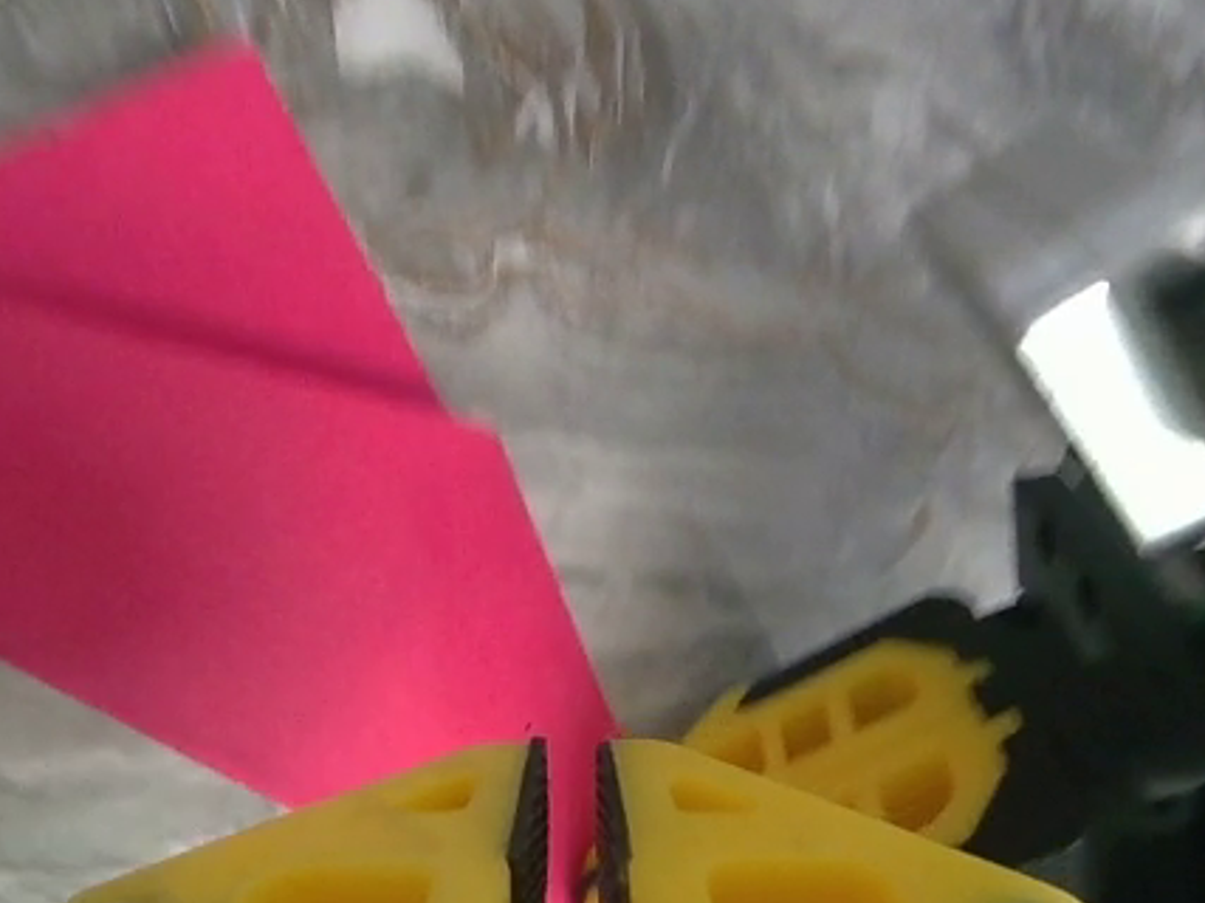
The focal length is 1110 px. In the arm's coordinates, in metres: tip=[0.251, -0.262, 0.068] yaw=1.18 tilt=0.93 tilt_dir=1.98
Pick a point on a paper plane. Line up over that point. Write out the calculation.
Paper plane: at (148, 469)
Spot straight below the gripper: (269, 733)
Offset right in the picture: about -0.018 m
Offset up in the picture: about 0.030 m
Picture right, in the arm's axes = (cos(yaw), sin(yaw)) = (cos(1.18), sin(1.18)) = (0.381, 0.925)
Picture up, in the arm's axes = (-sin(yaw), cos(yaw)) = (-0.925, 0.381)
Move = offset right * picture right + offset up * picture up = -0.018 * (0.381, 0.925) + 0.030 * (-0.925, 0.381) = (-0.035, -0.005) m
Goal = tip + move = (0.251, -0.262) + (-0.035, -0.005) = (0.216, -0.267) m
Length of the move = sqrt((-0.035)^2 + (-0.005)^2) = 0.035 m
Lined up to begin with (within 0.02 m)? 0.035 >= 0.02, so no
